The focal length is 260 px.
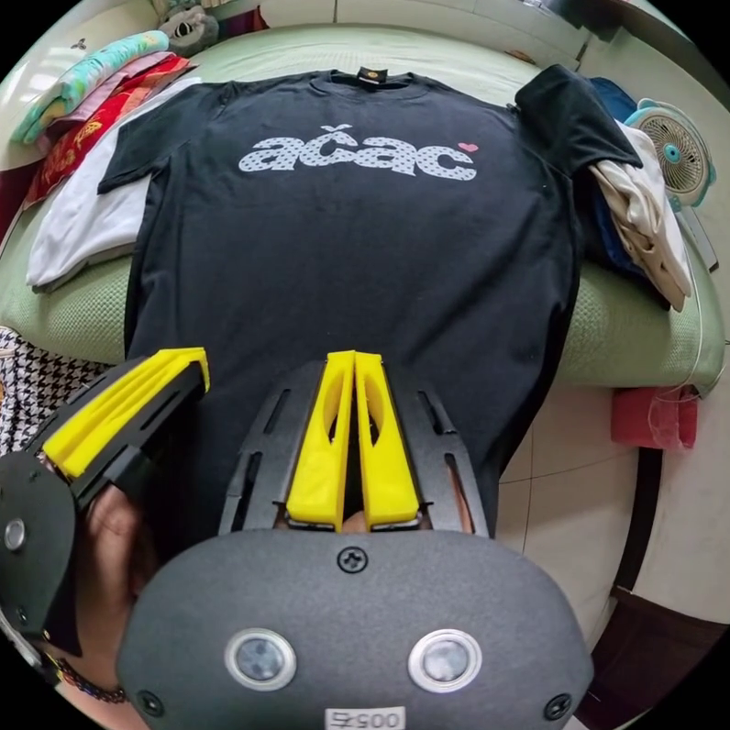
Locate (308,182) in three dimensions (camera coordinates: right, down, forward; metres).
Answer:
(-0.068, -0.221, 0.261)

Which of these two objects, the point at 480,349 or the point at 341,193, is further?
the point at 341,193

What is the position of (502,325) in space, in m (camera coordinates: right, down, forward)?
(0.129, -0.038, 0.221)

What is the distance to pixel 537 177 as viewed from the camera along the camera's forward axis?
266 millimetres

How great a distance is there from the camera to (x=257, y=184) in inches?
10.22

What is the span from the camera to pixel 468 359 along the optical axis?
0.687ft

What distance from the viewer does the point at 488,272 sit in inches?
9.29

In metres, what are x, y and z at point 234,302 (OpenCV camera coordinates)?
(-0.129, -0.062, 0.231)

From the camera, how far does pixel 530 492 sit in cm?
65.9

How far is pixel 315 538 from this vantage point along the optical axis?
0.05m

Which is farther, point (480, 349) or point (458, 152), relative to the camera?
point (458, 152)

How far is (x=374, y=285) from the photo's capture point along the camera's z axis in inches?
9.22

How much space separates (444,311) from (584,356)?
0.686 feet

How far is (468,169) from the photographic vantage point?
276mm

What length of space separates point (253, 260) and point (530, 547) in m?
1.06

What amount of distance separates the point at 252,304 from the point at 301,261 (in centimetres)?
6.4

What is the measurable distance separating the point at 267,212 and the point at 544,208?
35.0 cm

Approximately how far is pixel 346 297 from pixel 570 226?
28.7cm

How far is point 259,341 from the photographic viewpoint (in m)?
0.22

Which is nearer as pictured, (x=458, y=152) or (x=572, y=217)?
(x=572, y=217)

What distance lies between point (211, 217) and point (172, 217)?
0.06 metres
